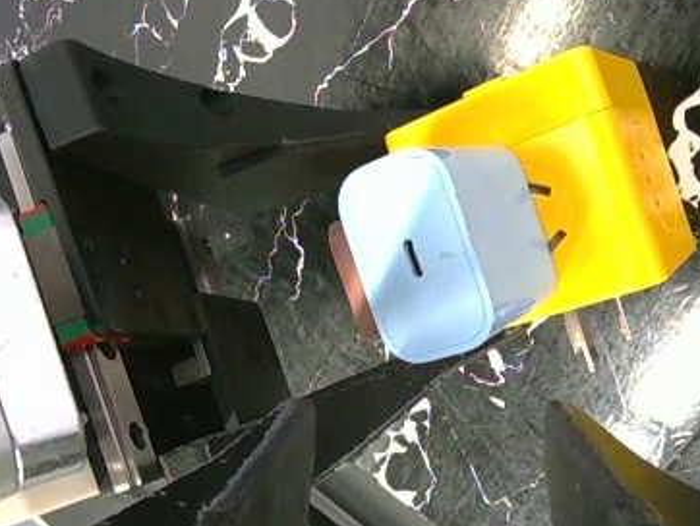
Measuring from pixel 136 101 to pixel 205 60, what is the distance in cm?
13.2

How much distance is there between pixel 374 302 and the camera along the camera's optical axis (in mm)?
160

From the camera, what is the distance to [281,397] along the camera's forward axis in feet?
0.77

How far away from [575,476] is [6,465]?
4.01 inches

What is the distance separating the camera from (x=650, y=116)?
8.06 inches

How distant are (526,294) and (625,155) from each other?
43 mm

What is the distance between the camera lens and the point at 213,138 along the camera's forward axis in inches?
7.36

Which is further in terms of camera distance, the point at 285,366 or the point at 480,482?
the point at 285,366

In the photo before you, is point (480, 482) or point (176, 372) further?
point (480, 482)

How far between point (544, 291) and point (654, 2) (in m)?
0.10

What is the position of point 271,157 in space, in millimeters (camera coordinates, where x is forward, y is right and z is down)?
(200, -20, -27)

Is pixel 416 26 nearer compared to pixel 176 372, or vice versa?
pixel 176 372

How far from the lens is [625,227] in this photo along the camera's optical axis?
0.17 meters

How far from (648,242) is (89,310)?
0.12 meters

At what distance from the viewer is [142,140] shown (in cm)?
17.1

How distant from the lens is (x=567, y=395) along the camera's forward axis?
0.827ft

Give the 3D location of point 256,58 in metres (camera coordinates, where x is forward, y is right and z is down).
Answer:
(0.287, -0.033, -0.074)

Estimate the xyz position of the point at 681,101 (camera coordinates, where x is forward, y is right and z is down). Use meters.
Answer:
(0.214, 0.096, -0.047)

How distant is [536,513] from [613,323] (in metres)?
0.08

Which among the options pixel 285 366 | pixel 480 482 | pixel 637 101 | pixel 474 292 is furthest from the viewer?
pixel 285 366

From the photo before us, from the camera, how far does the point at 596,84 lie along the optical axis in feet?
0.56

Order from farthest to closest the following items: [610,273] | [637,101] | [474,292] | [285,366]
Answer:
[285,366]
[637,101]
[610,273]
[474,292]

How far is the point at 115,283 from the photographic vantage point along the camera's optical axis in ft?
0.55
